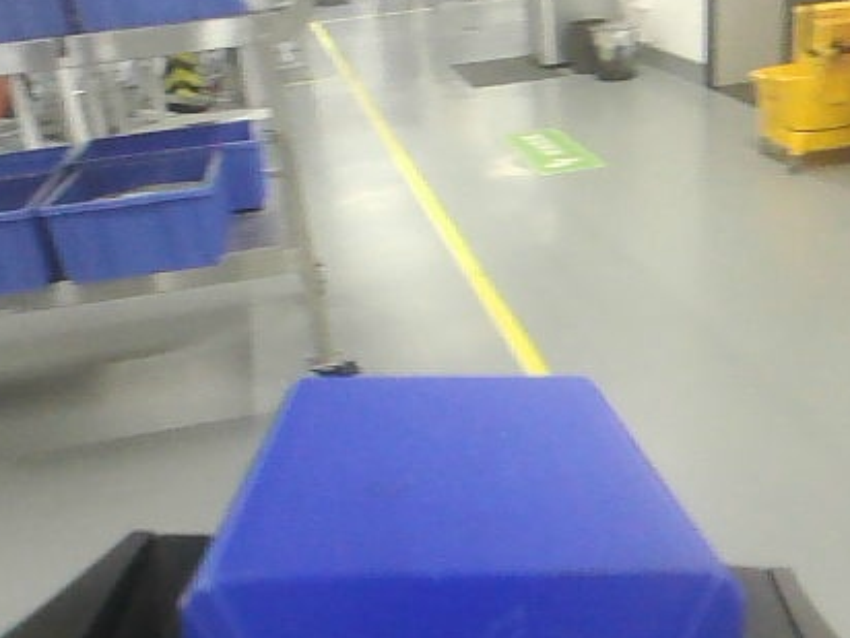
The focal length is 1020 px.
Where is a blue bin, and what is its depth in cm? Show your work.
Position in the image: (135, 215)
Edge pixels: (47, 227), (225, 204)
Span in pixels = √((225 - 47)² + (227 - 204)²) = 179 px
Real span ≈ 35.9 cm
Distance from the camera = focal length · real span / span in pixels = 1020 · 35.9 / 179 = 204.6 cm
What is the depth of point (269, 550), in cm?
8.3
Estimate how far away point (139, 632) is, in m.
0.10
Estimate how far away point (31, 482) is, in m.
2.17
